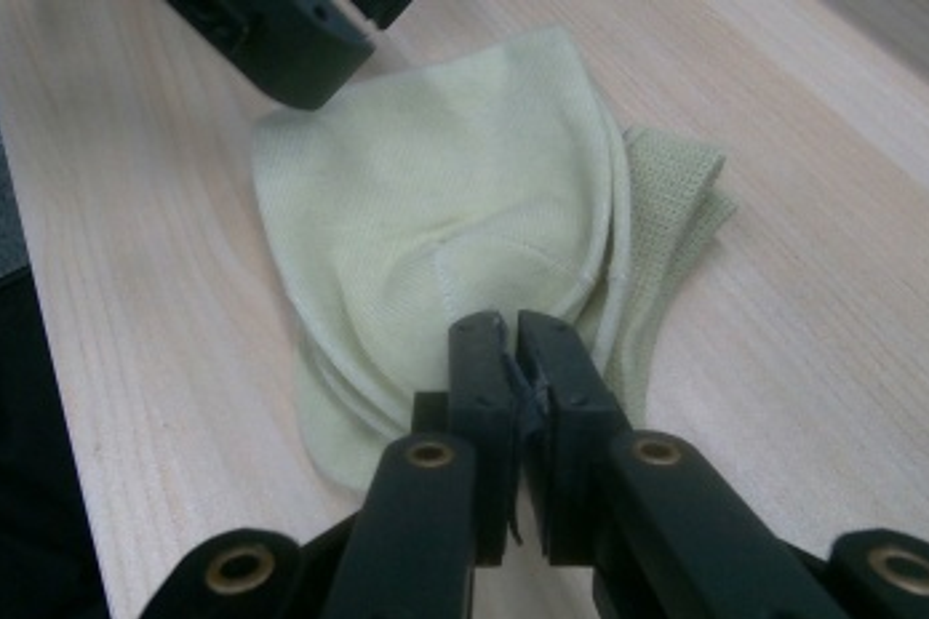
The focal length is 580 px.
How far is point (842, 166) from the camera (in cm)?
13.1
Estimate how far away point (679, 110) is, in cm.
14.3
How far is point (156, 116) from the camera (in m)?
0.166
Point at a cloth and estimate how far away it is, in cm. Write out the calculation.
Position in the image: (452, 206)
Endpoints: (294, 306), (711, 181)
Size in the image = √((711 - 294)² + (306 - 181)²) = 435 px
Actual size ≈ 8.0 cm
Distance from the camera = focal length × actual size / size in the image = 580 × 8.0 / 435 = 10.7 cm
